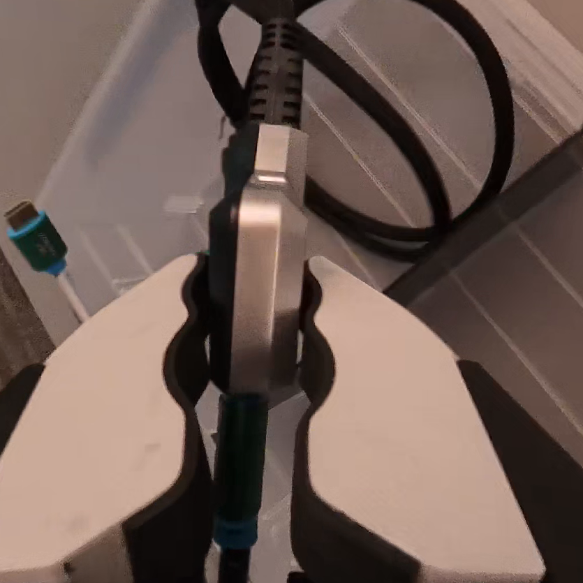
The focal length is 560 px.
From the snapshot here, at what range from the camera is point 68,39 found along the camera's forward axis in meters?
0.394

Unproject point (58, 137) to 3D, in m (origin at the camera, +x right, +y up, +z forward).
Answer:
(-0.177, 0.115, 0.415)

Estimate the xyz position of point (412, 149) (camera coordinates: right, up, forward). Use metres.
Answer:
(0.046, 0.054, 0.222)

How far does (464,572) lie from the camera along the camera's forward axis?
0.064 metres

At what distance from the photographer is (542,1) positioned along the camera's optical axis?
9.46 inches

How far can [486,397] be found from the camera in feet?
0.290

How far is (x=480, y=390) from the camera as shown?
90 millimetres

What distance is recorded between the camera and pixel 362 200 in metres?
0.291

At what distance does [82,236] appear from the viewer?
1.011 feet

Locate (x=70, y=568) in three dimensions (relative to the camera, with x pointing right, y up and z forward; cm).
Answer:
(-2.5, -3.2, 6.2)

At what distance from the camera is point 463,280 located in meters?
0.270

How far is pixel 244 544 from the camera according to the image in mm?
119
